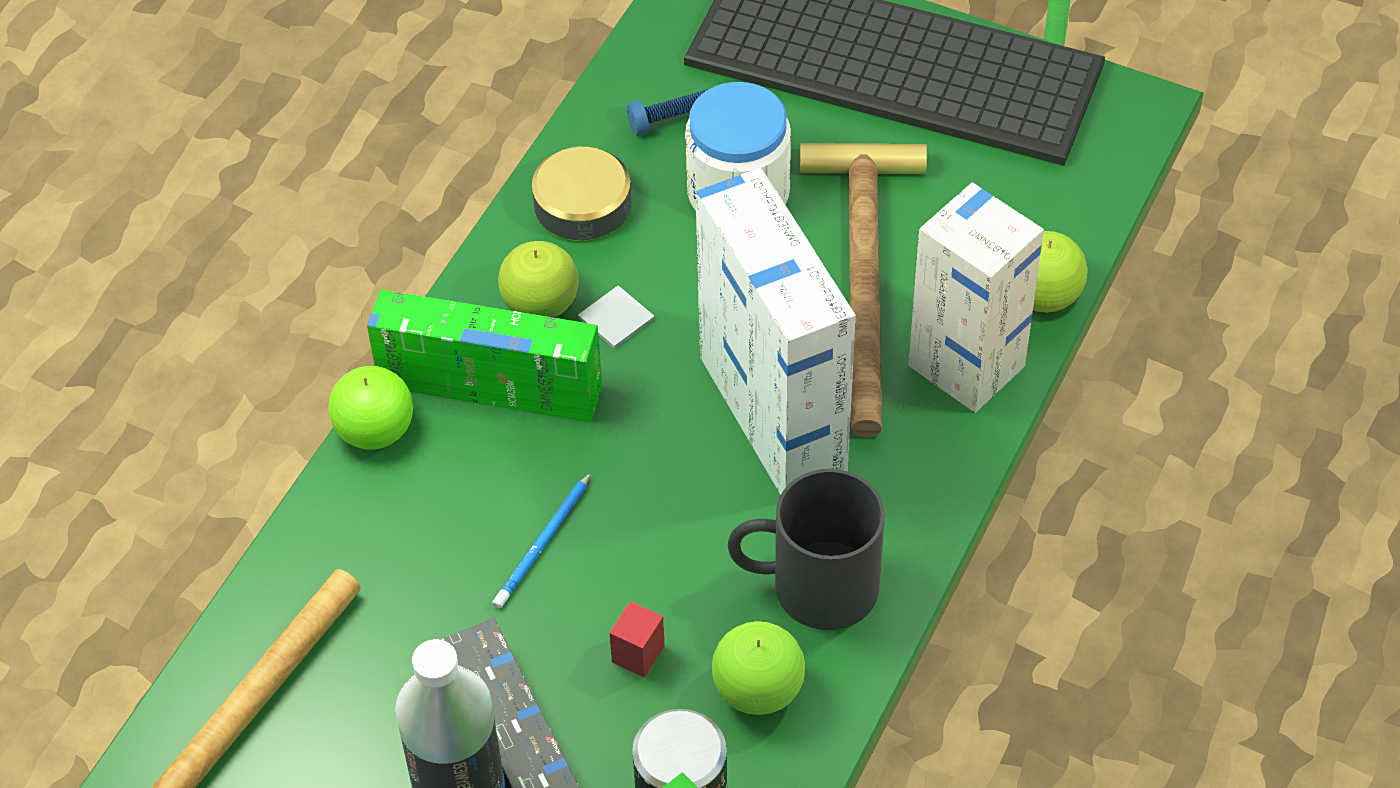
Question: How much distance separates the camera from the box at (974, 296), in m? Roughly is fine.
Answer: 2.0

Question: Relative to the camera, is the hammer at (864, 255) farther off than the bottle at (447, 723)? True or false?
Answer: True.

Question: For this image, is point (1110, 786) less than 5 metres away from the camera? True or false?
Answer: True.

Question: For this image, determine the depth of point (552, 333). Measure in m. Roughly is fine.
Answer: 2.1

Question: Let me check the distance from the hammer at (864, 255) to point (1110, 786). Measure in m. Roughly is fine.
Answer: 0.9

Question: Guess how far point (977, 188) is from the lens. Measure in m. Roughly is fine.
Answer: 2.1

